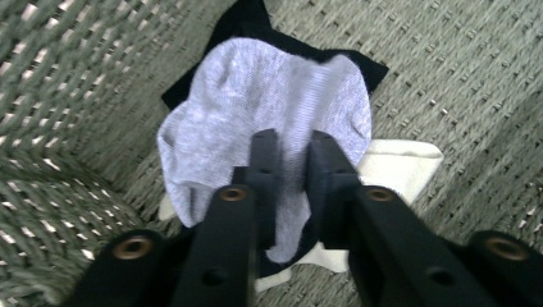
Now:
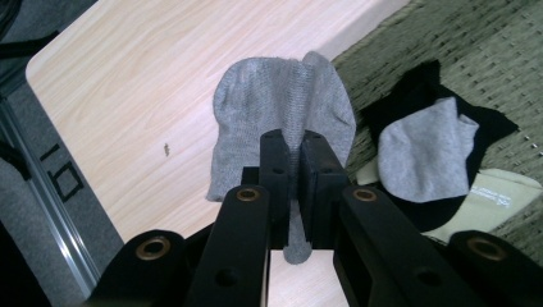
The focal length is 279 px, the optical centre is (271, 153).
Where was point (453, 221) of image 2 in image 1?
hidden
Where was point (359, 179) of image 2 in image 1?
[161, 212]
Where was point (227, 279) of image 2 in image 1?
on the gripper
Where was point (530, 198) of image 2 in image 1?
[428, 174]
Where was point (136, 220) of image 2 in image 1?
out of view
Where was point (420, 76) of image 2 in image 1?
[235, 19]
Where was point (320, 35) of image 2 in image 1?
out of view
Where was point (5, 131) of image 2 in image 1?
out of view
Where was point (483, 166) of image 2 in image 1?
hidden
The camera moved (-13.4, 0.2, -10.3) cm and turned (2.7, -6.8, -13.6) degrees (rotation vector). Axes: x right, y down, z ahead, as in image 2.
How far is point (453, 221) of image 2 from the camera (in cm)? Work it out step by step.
Same point in image 1: hidden, so can't triangulate
Depth by eye ≈ 26.5 cm
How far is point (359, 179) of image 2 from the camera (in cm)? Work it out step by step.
Same point in image 1: (161, 212)
Lens distortion: small
Without the rotation = (161, 212) rotated by (-2.7, 6.8, 13.6) degrees = (185, 200)
Shift in x = 185 - 359 = -174 px
Pixels from centre = 185 - 271 = -86 px
Depth = (focal length * move right - pixels from centre * move ahead) / shift = (279 * (-13.4) - (-86) * (-10.3)) / (-174) = (-3738.6 - 885.8) / (-174) = -4624.4 / (-174) = 26.6 cm
